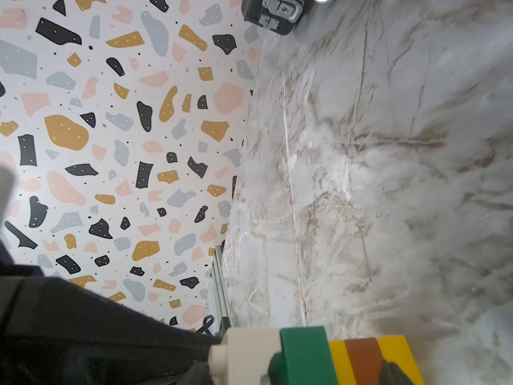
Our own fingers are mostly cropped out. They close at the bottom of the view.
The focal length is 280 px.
Q: gripper pushed 66cm where it points... still short of the black briefcase @ (278, 1)? Return a boolean.
A: False
Q: If I want the fingers aimed exactly at the black briefcase @ (278, 1), how do I shift them without going forward? Use a full sentence.
A: Aiming the tool tip at the black briefcase @ (278, 1) without moving forward requires 2.2cm to the left and 14.2cm up.
